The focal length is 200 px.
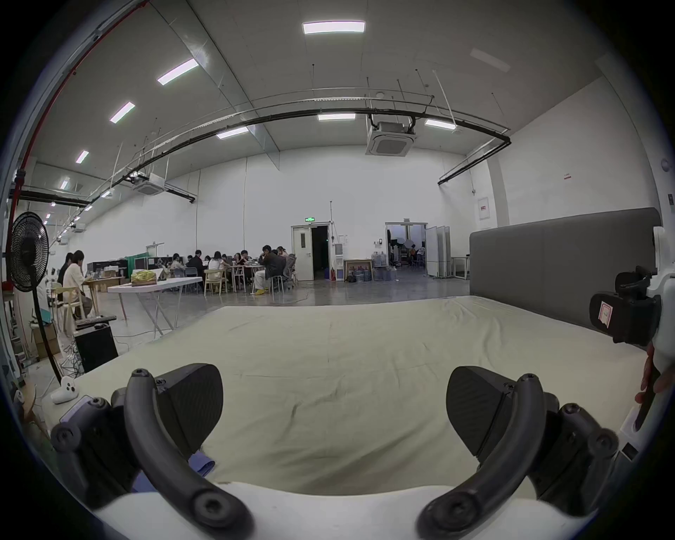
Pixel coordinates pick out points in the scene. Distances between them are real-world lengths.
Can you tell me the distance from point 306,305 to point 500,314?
3384 millimetres

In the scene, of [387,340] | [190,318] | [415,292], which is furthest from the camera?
[415,292]

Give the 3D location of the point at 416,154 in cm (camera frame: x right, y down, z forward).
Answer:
(337.1, -497.0, 715.1)

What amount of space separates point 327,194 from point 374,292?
4.39m

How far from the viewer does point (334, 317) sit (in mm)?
1083

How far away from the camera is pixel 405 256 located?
8.17 m

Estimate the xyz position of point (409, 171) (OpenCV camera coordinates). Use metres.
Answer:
(2.933, -4.099, 7.219)

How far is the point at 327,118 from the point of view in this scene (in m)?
5.06

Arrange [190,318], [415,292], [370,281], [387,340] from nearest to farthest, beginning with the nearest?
1. [387,340]
2. [190,318]
3. [415,292]
4. [370,281]

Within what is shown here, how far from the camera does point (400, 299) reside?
407.7cm

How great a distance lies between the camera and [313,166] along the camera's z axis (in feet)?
23.46

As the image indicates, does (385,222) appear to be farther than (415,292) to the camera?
Yes

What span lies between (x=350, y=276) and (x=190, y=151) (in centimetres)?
792.0

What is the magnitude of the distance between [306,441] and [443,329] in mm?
723

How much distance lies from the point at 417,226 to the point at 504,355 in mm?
8121

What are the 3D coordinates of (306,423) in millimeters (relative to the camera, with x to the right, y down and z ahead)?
(-63, 310, 328)

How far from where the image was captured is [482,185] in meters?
6.50

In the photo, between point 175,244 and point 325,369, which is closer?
point 325,369

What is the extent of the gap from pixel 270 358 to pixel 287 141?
8036 millimetres

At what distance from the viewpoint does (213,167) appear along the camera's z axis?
700.2 centimetres

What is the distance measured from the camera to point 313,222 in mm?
7321

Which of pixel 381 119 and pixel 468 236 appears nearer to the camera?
pixel 381 119

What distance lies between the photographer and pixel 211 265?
4623mm
